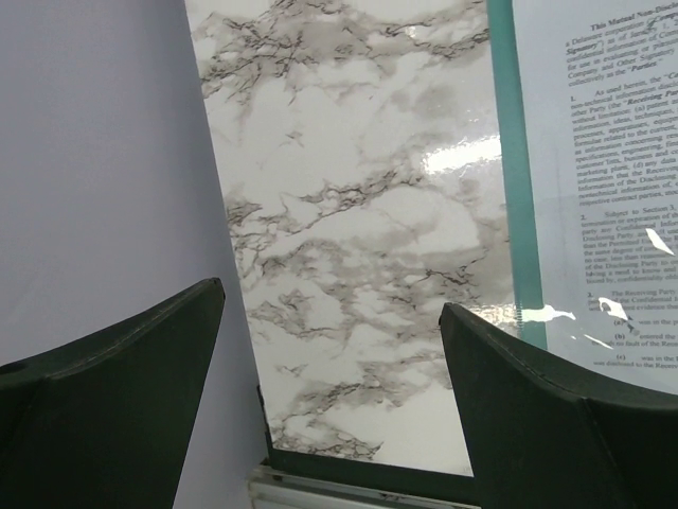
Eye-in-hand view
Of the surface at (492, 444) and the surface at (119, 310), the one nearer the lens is the surface at (492, 444).
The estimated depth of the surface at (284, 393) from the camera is thirty-eight centimetres.
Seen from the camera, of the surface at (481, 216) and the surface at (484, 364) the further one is the surface at (481, 216).
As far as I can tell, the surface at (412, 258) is thirty centimetres from the camera.
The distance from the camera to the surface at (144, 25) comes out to thirty-five centimetres.
